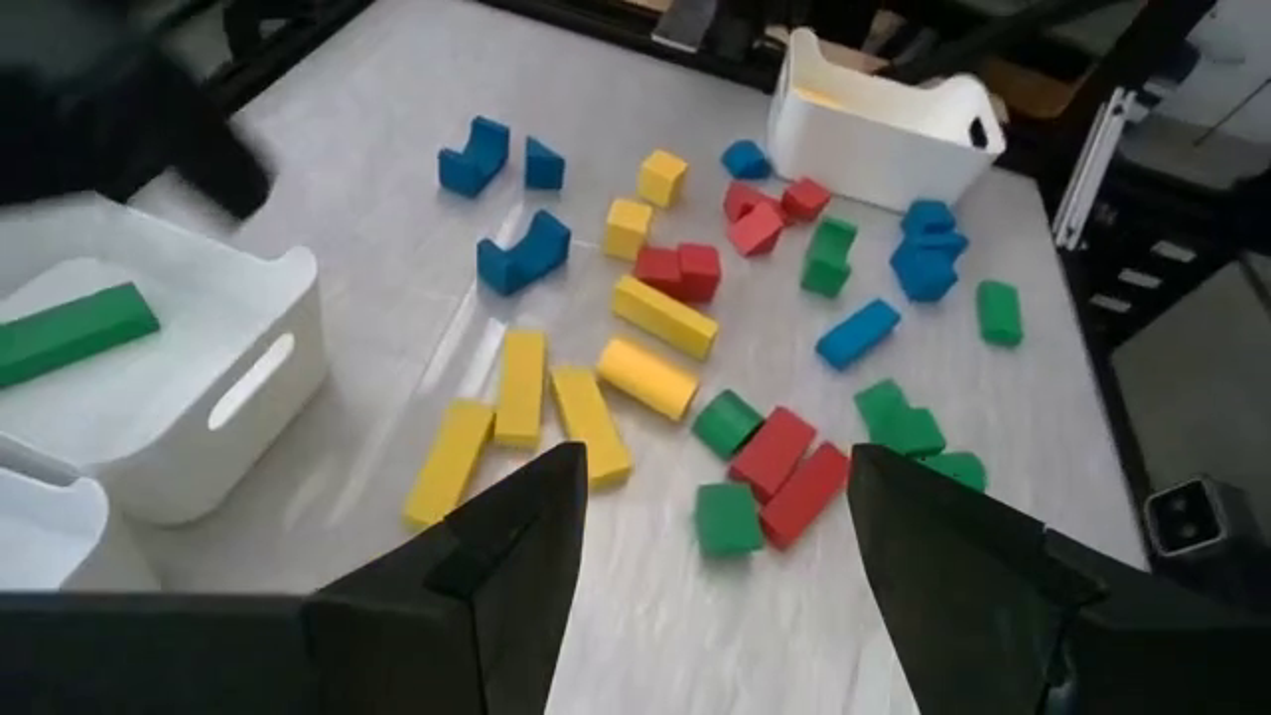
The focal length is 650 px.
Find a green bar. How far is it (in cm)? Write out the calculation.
Location: (74, 330)
Edges: (63, 304), (81, 361)
Apparent size = √((81 - 63)² + (361 - 304)²) = 60 px
Real size ≈ 3.4 cm
Distance from the camera = focal length × real size / apparent size = 650 × 3.4 / 60 = 36.8 cm
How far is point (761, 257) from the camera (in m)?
0.523
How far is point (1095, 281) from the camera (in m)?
0.750
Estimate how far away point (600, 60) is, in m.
0.662
